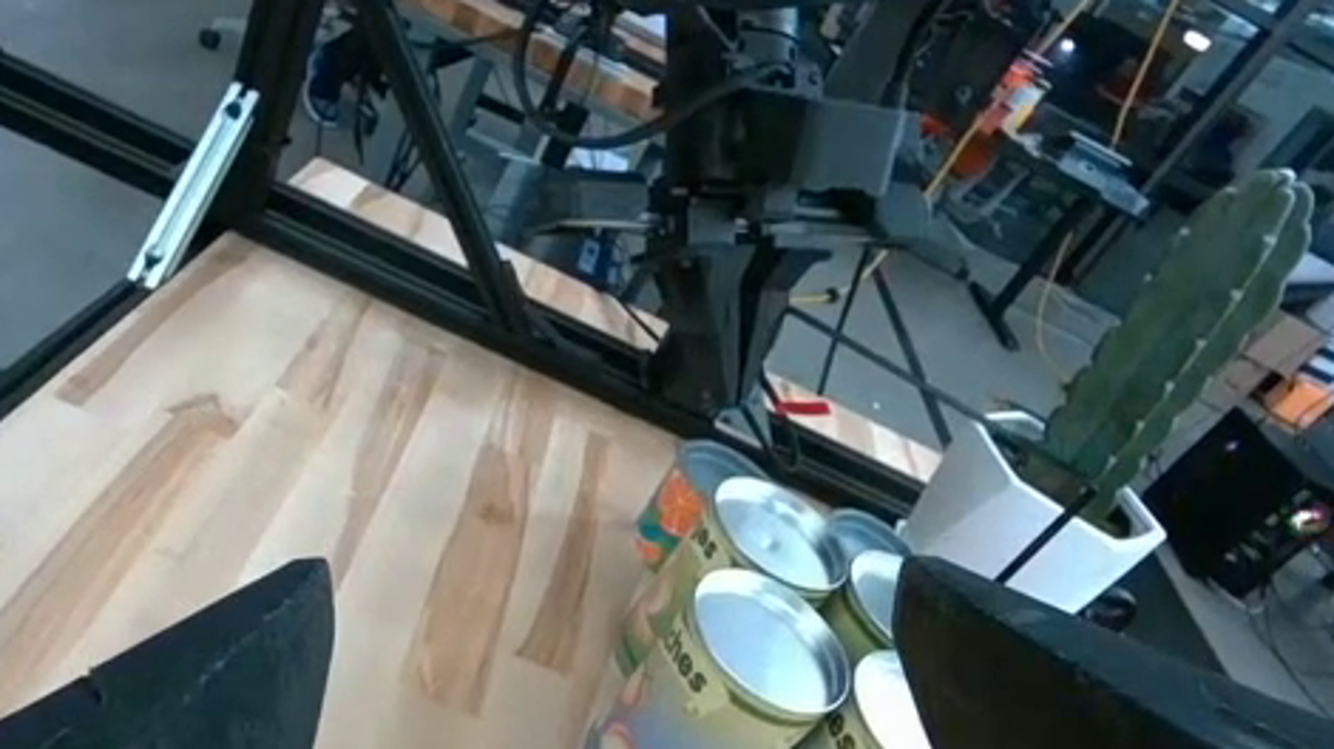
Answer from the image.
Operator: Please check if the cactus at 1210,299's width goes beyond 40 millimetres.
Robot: Yes
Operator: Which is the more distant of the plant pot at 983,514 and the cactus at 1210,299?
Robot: The plant pot
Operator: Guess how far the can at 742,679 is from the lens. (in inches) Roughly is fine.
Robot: Roughly 13 inches
